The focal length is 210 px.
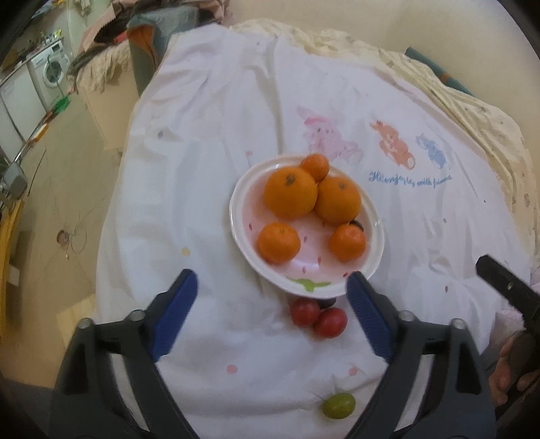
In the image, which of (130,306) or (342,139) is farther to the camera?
(342,139)

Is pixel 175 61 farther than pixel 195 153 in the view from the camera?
Yes

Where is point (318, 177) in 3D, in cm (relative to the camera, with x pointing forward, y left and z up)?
(26.0, -6.1, 5.1)

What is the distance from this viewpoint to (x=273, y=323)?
0.626ft

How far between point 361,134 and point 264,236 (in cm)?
31.0

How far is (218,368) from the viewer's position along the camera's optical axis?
152 mm

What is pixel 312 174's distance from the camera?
26.0cm

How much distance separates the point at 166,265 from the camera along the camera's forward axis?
0.187 meters

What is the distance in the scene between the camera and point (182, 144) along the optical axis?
0.833 ft

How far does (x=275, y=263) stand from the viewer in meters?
0.220

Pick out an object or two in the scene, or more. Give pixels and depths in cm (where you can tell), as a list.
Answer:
- white plate [243,232]: 22.1 cm
- floor [60,202]
- green grape [338,405]
- washing machine [50,69]

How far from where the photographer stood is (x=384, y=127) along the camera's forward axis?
40.7cm

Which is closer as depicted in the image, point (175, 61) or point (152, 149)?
point (152, 149)

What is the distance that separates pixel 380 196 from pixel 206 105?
0.334m

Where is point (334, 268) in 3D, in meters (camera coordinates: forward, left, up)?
(0.236, -0.075, -0.061)

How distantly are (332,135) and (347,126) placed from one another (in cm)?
6.2

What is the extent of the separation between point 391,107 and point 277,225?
0.548 metres

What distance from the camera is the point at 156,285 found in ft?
0.572
